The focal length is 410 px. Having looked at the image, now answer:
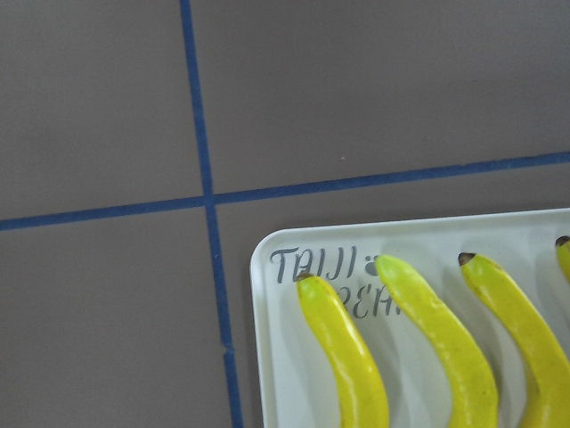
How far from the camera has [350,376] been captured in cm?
33.6

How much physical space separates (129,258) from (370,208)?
22.4 centimetres

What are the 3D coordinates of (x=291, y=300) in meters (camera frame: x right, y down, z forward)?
(0.006, 0.076, 0.372)

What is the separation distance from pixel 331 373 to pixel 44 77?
383mm

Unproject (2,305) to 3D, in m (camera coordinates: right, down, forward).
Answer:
(-0.260, 0.082, 0.378)

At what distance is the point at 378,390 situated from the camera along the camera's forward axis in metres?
0.336

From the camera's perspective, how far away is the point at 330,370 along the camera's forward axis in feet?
1.207

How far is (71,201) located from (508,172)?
40.2 centimetres

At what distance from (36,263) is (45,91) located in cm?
16.2

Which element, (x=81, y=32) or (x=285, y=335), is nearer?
(x=285, y=335)

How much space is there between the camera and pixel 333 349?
1.108 feet

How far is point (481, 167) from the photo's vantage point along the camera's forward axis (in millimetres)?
378

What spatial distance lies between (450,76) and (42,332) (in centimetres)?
44.2

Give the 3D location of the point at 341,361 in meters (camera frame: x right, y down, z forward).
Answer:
(0.046, 0.118, 0.337)

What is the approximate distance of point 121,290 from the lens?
377 millimetres

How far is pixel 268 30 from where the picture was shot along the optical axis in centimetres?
39.1

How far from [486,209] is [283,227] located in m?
0.185

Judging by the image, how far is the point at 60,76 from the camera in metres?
0.391

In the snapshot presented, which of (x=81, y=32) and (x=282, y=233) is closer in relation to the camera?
(x=282, y=233)

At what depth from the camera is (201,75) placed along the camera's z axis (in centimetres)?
38.9
